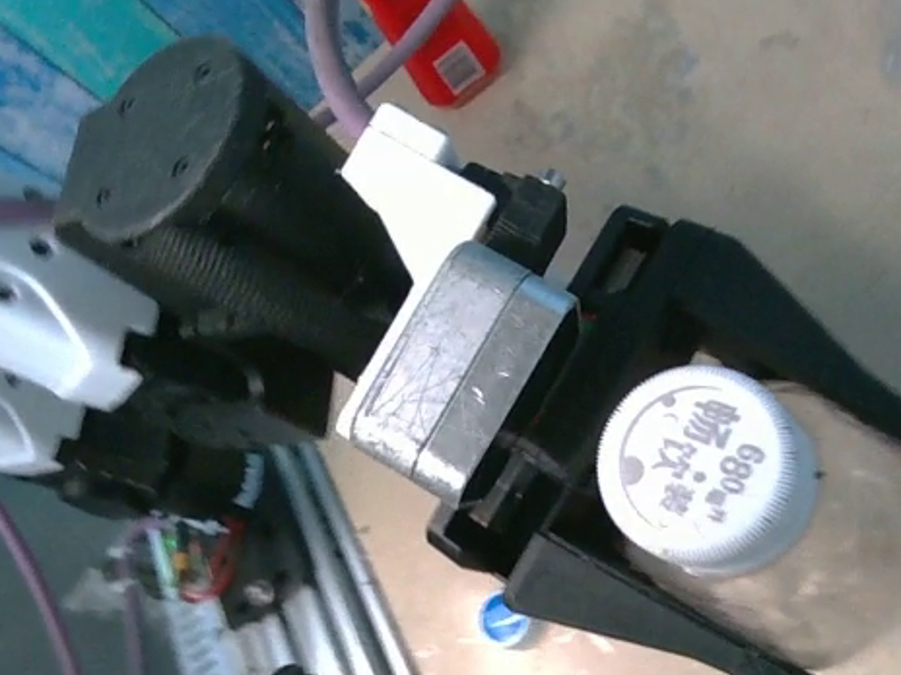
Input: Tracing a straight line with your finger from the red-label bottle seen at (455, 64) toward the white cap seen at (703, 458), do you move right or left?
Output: right
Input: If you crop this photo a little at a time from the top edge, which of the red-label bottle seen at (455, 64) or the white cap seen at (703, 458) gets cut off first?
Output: the red-label bottle
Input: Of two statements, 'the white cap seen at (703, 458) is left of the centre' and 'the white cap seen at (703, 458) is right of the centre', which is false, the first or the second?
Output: the first
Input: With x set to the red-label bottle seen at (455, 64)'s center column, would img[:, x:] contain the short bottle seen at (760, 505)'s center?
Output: yes
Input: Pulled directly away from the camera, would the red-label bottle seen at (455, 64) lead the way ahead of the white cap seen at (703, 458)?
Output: yes
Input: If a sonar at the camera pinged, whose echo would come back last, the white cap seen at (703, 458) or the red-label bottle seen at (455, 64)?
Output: the red-label bottle
